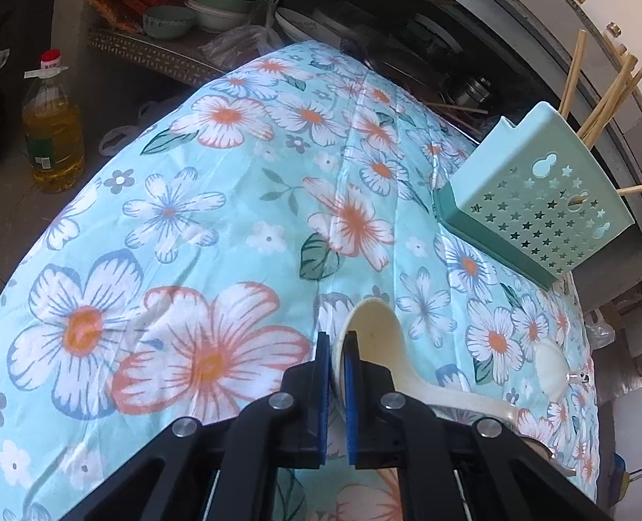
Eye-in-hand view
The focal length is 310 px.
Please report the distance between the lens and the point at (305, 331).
The camera is 13.1 cm from the point at (305, 331).
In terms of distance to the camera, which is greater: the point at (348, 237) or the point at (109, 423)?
That's the point at (348, 237).
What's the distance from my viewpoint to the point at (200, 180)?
Around 14.6 cm.
